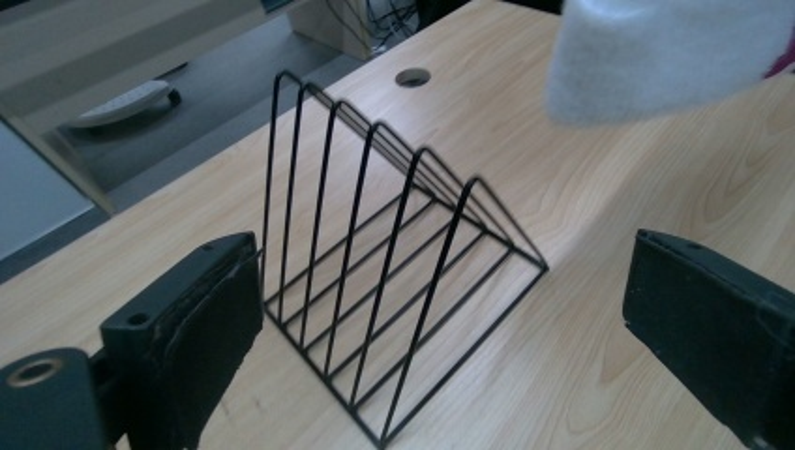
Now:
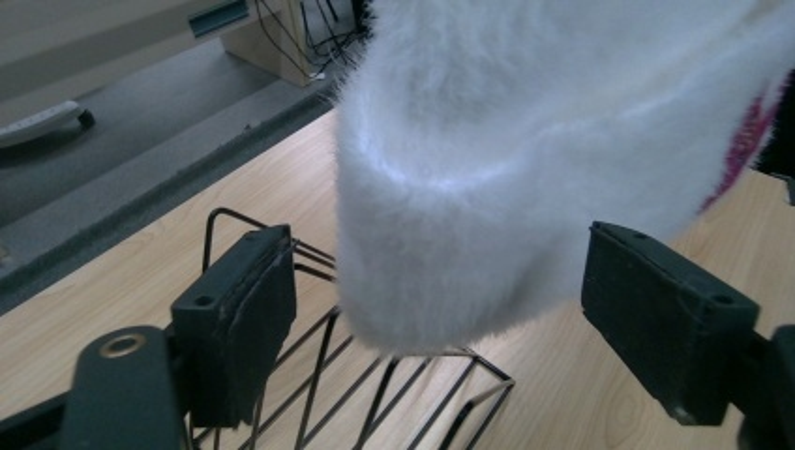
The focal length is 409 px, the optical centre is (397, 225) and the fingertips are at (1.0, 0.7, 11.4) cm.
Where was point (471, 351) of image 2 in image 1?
[508, 242]
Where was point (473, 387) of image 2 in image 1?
[508, 272]
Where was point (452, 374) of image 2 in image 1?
[488, 261]
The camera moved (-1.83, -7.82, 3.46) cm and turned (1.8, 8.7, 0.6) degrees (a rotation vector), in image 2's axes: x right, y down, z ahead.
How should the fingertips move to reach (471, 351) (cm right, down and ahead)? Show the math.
In image 1: (508, 242)
Lens distortion: small
Corrected for the turn = (508, 242) rotated by (-1.8, -8.7, -0.6) degrees = (444, 253)
Parallax in y = 253 − 351 = -98 px
Pixels from centre = 253 − 225 = 28 px
Depth = (focal length × move down − pixels from centre × move ahead) ÷ parallax = (409 × (-7.82) − 28 × 3.46) ÷ (-98) = (-3198.38 − 96.88) ÷ (-98) = -3295.26 ÷ (-98) = 33.6 cm
Right of the camera = (x − centre x) × depth ÷ focal length = (471 − 397) × 33.6 ÷ 409 = 6.1 cm
Down from the camera = (y − centre y) × depth ÷ focal length = (351 − 225) × 33.6 ÷ 409 = 10.4 cm
From the fingertips = (right, down, depth) − fingertips = (6.1, 10.4, 33.6) − (1.0, 0.7, 11.4) = (5.1, 9.7, 22.2) cm
Between the fingers? no
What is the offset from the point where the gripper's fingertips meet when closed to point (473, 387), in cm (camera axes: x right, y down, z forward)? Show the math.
In image 1: (508, 272)
Lens distortion: small
Corrected for the turn = (508, 272) rotated by (-1.8, -8.7, -0.6) degrees = (444, 283)
Parallax in y = 283 − 387 = -104 px
Pixels from centre = 283 − 225 = 58 px
Depth = (focal length × move down − pixels from centre × move ahead) ÷ parallax = (409 × (-7.82) − 58 × 3.46) ÷ (-104) = (-3198.38 − 200.68) ÷ (-104) = -3399.06 ÷ (-104) = 32.7 cm
Right of the camera = (x − centre x) × depth ÷ focal length = (473 − 397) × 32.7 ÷ 409 = 6.1 cm
Down from the camera = (y − centre y) × depth ÷ focal length = (387 − 225) × 32.7 ÷ 409 = 13.0 cm
From the fingertips = (right, down, depth) − fingertips = (6.1, 13.0, 32.7) − (1.0, 0.7, 11.4) = (5.1, 12.3, 21.3) cm
Between the fingers? no
